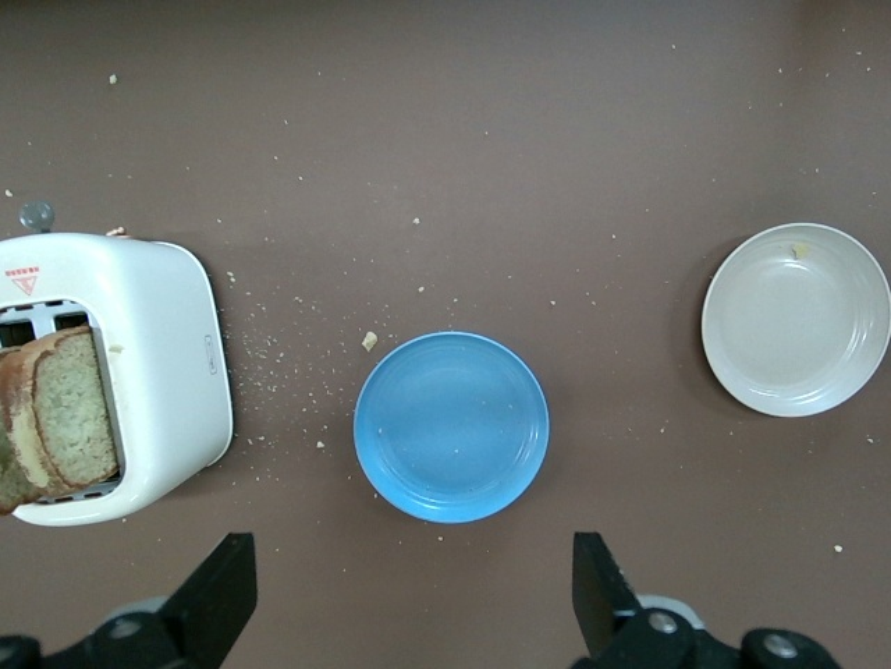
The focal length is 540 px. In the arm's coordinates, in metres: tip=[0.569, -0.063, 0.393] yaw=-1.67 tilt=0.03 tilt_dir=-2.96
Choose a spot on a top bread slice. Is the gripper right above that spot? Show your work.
Top bread slice: pixel (57, 424)
Spot straight below the gripper: (437, 357)
Offset right in the picture ~ -0.247 m
Offset up in the picture ~ -0.009 m
Picture right, in the arm's axes = (cos(yaw), sin(yaw)) = (cos(-1.67), sin(-1.67)) = (-0.099, -0.995)
Picture up, in the arm's axes = (-sin(yaw), cos(yaw)) = (0.995, -0.099)
Move = offset right * picture right + offset up * picture up = -0.247 * (-0.099, -0.995) + (-0.009) * (0.995, -0.099) = (0.015, 0.247) m
New position = tip + move = (0.569, -0.063) + (0.015, 0.247) = (0.584, 0.184) m
Length of the move = sqrt(0.015**2 + 0.247**2) = 0.247 m
Lined up (within 0.02 m)? 0.247 >= 0.02, so no
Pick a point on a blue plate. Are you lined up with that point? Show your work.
Blue plate: pixel (450, 431)
Spot straight below the gripper: (437, 357)
Offset right in the picture ~ 0.011 m
Offset up in the picture ~ -0.078 m
Picture right, in the arm's axes = (cos(yaw), sin(yaw)) = (cos(-1.67), sin(-1.67)) = (-0.099, -0.995)
Picture up, in the arm's axes = (-sin(yaw), cos(yaw)) = (0.995, -0.099)
Move = offset right * picture right + offset up * picture up = 0.011 * (-0.099, -0.995) + (-0.078) * (0.995, -0.099) = (-0.079, -0.003) m
New position = tip + move = (0.569, -0.063) + (-0.079, -0.003) = (0.490, -0.066) m
Length of the move = sqrt((-0.079)**2 + (-0.003)**2) = 0.079 m
Lined up (within 0.02 m)? 0.079 >= 0.02, so no
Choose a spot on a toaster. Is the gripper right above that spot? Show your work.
Toaster: pixel (144, 296)
Spot straight below the gripper: (437, 357)
Offset right in the picture ~ -0.224 m
Offset up in the picture ~ 0.072 m
Picture right, in the arm's axes = (cos(yaw), sin(yaw)) = (cos(-1.67), sin(-1.67)) = (-0.099, -0.995)
Picture up, in the arm's axes = (-sin(yaw), cos(yaw)) = (0.995, -0.099)
Move = offset right * picture right + offset up * picture up = -0.224 * (-0.099, -0.995) + 0.072 * (0.995, -0.099) = (0.094, 0.216) m
New position = tip + move = (0.569, -0.063) + (0.094, 0.216) = (0.663, 0.153) m
Length of the move = sqrt(0.094**2 + 0.216**2) = 0.236 m
Lined up (within 0.02 m)? 0.236 >= 0.02, so no
